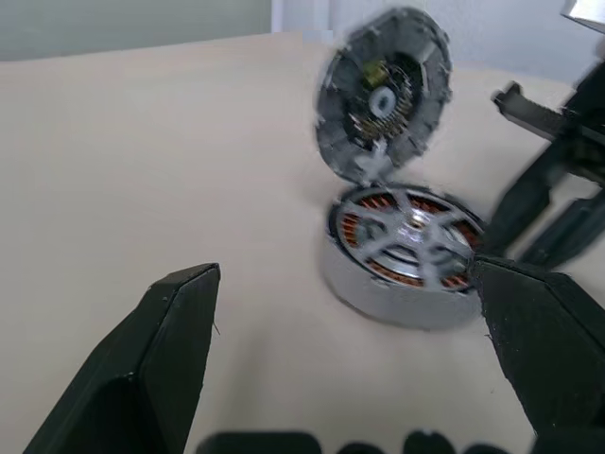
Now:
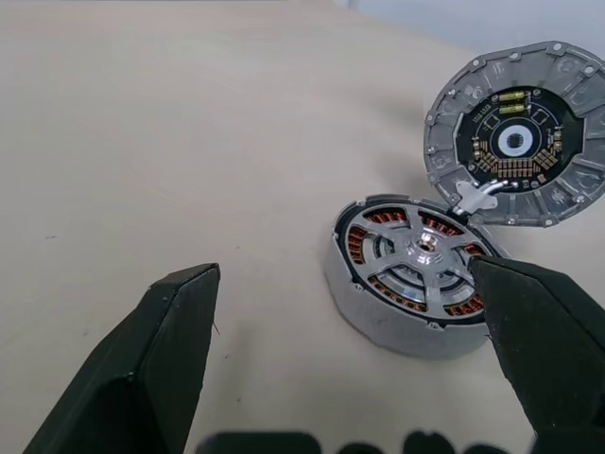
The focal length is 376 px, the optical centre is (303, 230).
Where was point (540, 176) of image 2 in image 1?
moved
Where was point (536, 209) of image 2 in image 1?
moved
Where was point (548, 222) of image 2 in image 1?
moved
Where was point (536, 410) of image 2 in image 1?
on the gripper
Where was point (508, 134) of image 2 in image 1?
moved
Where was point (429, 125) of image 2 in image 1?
moved
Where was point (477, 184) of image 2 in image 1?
moved
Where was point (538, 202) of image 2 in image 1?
moved
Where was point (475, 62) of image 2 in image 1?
moved
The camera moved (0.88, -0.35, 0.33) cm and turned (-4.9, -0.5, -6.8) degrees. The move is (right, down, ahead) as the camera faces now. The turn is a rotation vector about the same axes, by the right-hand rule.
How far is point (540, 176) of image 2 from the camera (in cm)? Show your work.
Same point in image 1: it moved, so can't triangulate
Depth: about 17.7 cm
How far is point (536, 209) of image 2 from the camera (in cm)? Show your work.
Same point in image 1: it moved, so can't triangulate
Depth: about 17.9 cm
